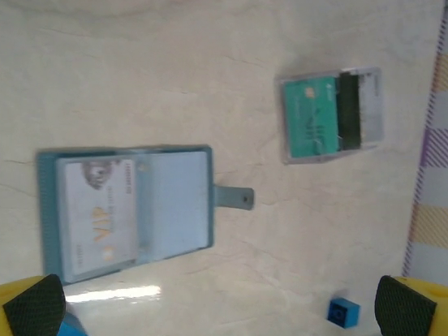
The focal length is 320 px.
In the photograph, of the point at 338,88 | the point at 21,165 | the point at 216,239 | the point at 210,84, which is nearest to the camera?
the point at 21,165

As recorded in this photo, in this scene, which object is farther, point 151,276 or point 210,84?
point 210,84

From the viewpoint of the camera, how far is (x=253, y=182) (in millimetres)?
369

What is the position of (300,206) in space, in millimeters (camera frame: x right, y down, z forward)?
(102, 52, 430)

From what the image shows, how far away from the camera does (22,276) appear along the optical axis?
0.742 ft

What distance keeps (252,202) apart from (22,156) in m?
0.194

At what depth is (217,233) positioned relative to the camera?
342 mm

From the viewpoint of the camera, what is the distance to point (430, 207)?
2.378 feet

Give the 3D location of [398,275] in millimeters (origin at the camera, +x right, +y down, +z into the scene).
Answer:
(367, 226, 667)

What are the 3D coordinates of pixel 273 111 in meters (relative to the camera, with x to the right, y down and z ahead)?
(0.059, -0.068, 0.380)

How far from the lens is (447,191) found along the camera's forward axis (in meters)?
0.706

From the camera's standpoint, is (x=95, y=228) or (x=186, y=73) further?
(x=186, y=73)

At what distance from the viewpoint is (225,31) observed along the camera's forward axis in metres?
0.326

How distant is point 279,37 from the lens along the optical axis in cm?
37.6

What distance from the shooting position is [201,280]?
332 millimetres

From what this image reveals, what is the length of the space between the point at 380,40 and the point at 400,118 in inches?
6.31

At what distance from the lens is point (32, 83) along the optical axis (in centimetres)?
22.1

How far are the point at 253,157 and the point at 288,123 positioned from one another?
6.3cm

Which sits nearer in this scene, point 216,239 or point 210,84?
point 210,84

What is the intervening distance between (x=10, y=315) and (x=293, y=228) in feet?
1.264

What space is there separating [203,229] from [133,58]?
0.554 ft

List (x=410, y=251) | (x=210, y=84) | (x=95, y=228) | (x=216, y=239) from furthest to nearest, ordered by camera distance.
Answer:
(x=410, y=251) → (x=216, y=239) → (x=210, y=84) → (x=95, y=228)

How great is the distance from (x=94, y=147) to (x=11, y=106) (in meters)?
0.062
